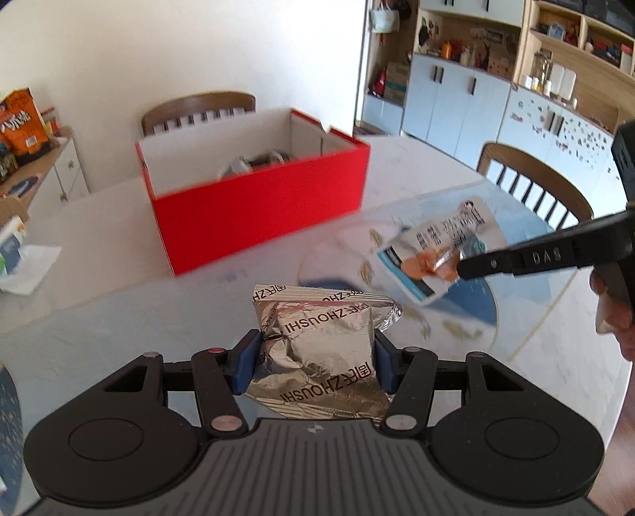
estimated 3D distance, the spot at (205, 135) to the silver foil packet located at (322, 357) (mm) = 429
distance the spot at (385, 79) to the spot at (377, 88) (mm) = 151
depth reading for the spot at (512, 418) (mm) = 52
